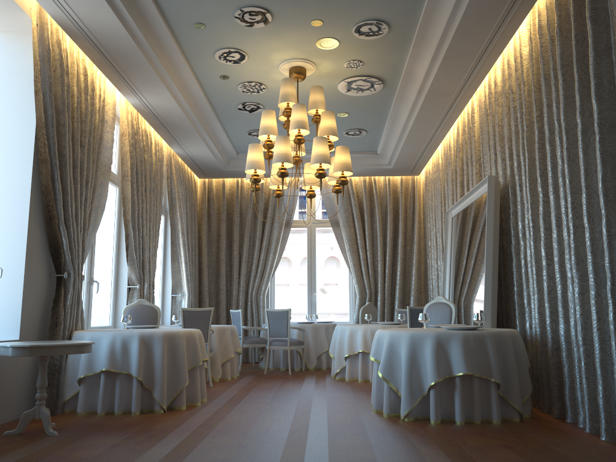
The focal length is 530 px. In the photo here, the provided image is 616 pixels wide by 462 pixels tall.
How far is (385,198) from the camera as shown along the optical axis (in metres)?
12.1

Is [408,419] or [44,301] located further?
[44,301]

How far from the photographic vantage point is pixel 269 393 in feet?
22.6

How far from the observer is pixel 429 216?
11.3 m

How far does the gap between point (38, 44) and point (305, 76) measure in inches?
127

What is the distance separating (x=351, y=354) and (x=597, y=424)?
4.10 metres

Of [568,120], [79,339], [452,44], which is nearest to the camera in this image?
[568,120]

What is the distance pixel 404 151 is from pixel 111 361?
6722 mm

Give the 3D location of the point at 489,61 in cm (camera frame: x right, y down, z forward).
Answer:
(223, -208, 656)

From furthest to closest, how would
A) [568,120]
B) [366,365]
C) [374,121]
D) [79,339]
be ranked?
[374,121]
[366,365]
[79,339]
[568,120]

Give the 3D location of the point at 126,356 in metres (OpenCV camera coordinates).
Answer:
(-1.88, 1.30, 5.53)

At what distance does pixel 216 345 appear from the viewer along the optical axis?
8233 mm

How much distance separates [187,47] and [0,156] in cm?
254

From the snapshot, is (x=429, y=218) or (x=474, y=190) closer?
(x=474, y=190)

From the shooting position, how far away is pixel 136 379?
5483 mm

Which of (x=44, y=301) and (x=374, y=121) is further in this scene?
(x=374, y=121)

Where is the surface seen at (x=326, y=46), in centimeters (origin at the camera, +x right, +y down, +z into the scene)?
(24, -231, 669)

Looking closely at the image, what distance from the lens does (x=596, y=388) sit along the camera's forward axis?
176 inches

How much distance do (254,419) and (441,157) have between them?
6.60m

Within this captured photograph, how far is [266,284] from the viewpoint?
1148 cm

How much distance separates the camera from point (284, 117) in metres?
6.91

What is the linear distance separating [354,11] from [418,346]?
145 inches

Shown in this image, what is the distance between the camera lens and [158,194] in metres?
9.10
